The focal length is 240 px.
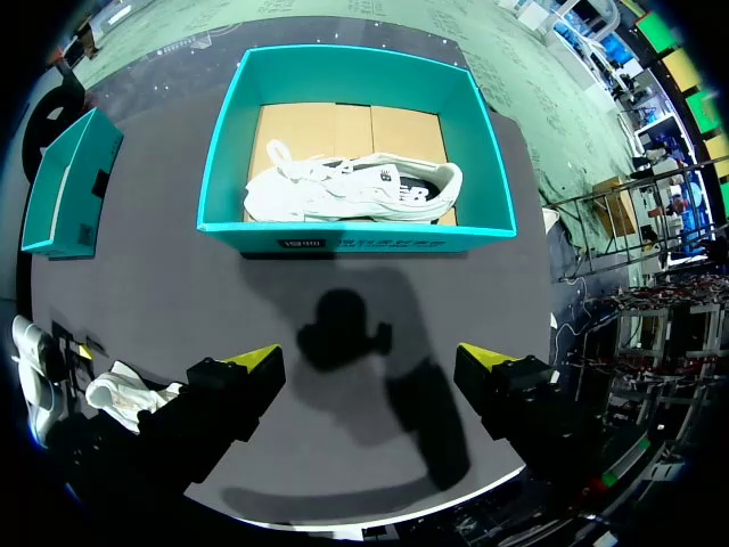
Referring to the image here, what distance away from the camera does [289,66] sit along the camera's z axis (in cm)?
27.6

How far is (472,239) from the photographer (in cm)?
28.4

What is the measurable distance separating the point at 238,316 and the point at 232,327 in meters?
0.021

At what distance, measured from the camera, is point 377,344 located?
13.98 inches

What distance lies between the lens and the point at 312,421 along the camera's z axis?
320mm

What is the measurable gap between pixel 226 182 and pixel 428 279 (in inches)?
12.99

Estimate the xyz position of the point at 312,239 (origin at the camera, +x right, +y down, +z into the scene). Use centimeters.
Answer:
(-6.3, -2.6, 26.1)

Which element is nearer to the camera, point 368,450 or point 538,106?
point 368,450

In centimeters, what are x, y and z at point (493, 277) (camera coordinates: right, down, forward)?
(23.2, 2.7, 41.1)

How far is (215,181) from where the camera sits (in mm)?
220

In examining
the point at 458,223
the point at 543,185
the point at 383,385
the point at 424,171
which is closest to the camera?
the point at 424,171

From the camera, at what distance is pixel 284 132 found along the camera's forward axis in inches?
14.00

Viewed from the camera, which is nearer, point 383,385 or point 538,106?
point 383,385

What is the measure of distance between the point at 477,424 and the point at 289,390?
1.217 feet

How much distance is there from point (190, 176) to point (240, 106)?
6.48 inches

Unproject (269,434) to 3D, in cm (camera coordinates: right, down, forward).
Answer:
(-16.7, 28.5, 30.1)

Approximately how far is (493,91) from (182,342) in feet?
8.176

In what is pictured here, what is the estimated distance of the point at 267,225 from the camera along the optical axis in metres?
0.209

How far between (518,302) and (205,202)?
0.538 metres

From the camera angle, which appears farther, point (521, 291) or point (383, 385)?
point (521, 291)

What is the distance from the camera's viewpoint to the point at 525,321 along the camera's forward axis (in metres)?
0.420

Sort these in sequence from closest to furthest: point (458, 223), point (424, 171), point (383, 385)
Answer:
point (424, 171) < point (383, 385) < point (458, 223)

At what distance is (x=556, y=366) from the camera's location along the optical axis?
135.6 centimetres
